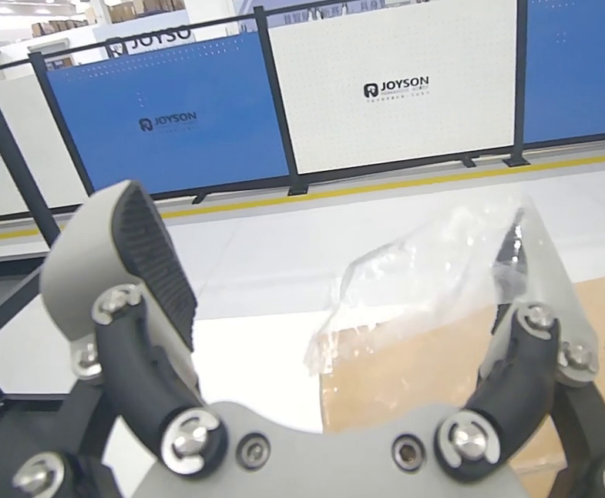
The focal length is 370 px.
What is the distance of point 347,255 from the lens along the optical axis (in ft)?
6.01

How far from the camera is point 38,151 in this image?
2557mm

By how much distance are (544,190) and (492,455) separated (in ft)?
7.77

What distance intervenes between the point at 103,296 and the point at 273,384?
407mm

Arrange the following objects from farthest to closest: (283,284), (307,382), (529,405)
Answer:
(283,284) > (307,382) > (529,405)

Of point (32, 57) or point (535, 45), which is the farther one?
point (32, 57)

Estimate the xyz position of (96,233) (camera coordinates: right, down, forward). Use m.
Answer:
(-0.049, -0.004, 0.089)

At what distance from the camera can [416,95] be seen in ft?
7.17

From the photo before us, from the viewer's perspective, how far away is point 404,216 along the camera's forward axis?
80.32 inches

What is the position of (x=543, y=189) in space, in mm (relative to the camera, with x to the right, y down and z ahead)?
(1378, -329, 1970)

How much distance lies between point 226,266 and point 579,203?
1.86 metres

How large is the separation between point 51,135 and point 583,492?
3.11 metres

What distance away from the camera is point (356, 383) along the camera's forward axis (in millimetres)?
236

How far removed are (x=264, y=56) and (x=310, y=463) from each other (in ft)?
7.91

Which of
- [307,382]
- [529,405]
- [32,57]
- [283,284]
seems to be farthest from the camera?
[32,57]

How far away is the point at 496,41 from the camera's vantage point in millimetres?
1946

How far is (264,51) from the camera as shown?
2.11 meters

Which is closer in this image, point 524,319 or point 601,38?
point 524,319

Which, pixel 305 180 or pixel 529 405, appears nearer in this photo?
pixel 529 405

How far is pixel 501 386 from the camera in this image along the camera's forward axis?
0.07 metres

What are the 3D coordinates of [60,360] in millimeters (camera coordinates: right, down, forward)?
(-955, 438, 1554)

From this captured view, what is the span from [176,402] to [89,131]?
113.99 inches

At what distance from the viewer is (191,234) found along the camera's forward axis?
2359 mm
